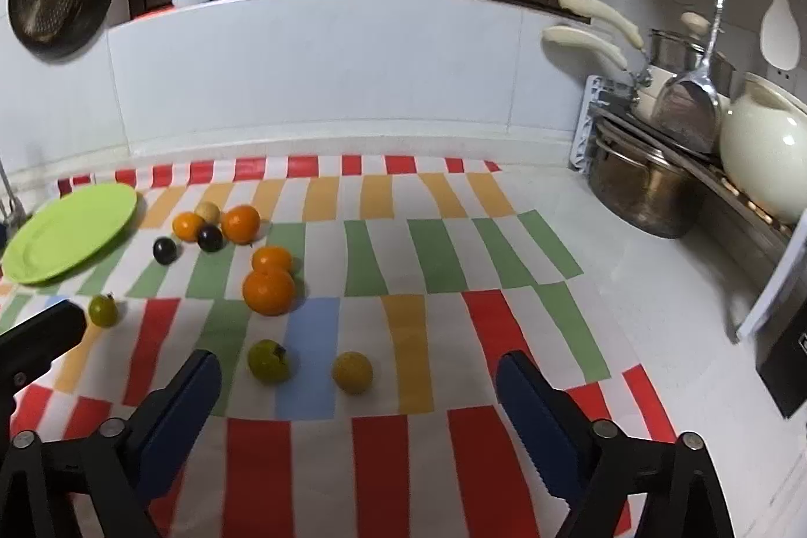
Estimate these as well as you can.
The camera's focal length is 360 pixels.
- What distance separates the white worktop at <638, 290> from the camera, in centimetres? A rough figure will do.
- Approx. 29 cm.
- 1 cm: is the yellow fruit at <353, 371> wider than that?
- Yep.
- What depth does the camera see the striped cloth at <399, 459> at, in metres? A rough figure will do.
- Approx. 0.18 m.
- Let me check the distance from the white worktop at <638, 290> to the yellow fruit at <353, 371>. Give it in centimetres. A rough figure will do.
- Approx. 30 cm.
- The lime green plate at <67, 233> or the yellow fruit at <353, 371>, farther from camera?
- The lime green plate.
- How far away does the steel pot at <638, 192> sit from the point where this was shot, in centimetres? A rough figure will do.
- Approx. 36 cm.
